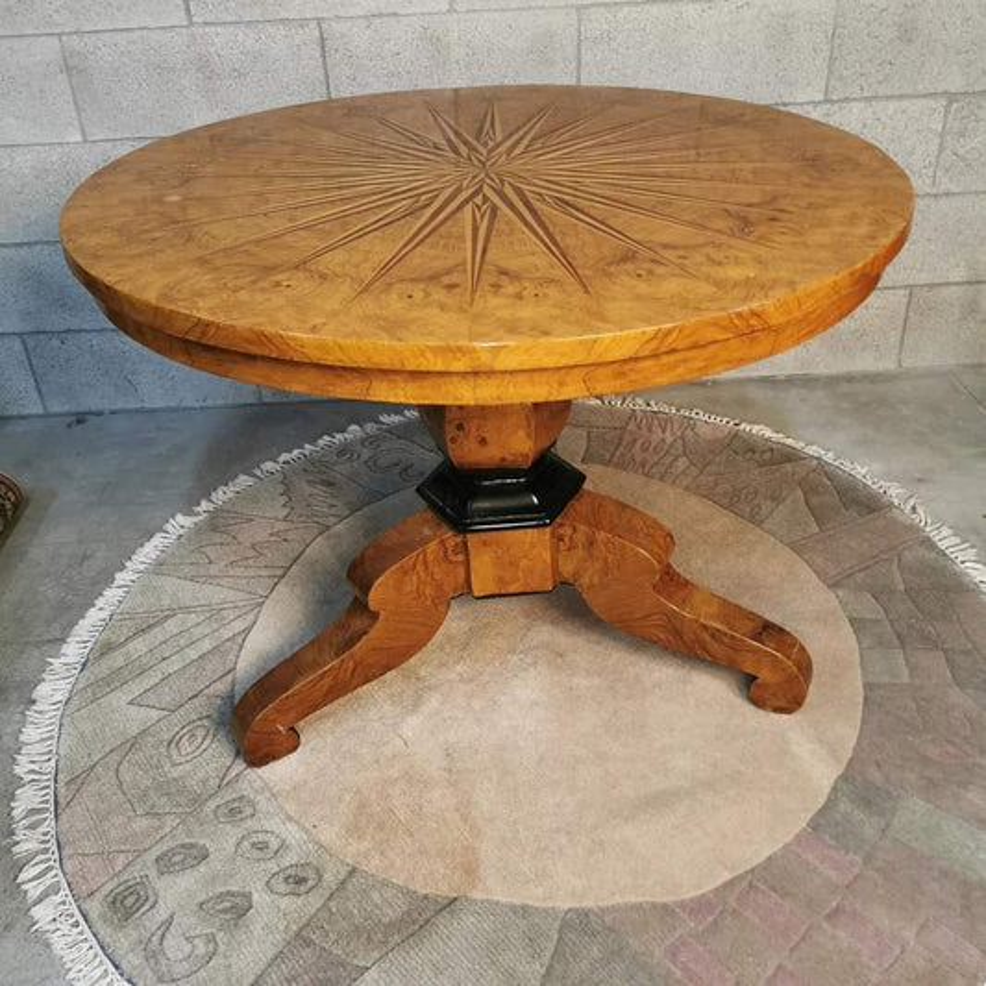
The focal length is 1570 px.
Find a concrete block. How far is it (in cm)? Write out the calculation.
Location: (191, 74)
Edge pixels: (74, 87), (320, 60)
Size in pixels = √((320 − 74)² + (87 − 60)²) = 247 px
True size ≈ 42.5 cm
Distance from the camera = focal length × true size ÷ size in pixels = 1570 × 42.5 ÷ 247 = 270.1 cm
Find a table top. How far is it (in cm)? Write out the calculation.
Location: (491, 241)
Edge pixels: (69, 256), (905, 226)
Size in pixels = √((905 − 69)² + (256 − 226)²) = 837 px
True size ≈ 98.4 cm
Distance from the camera = focal length × true size ÷ size in pixels = 1570 × 98.4 ÷ 837 = 184.6 cm
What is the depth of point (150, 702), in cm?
221.9
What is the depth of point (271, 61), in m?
2.695
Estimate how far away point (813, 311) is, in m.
1.735
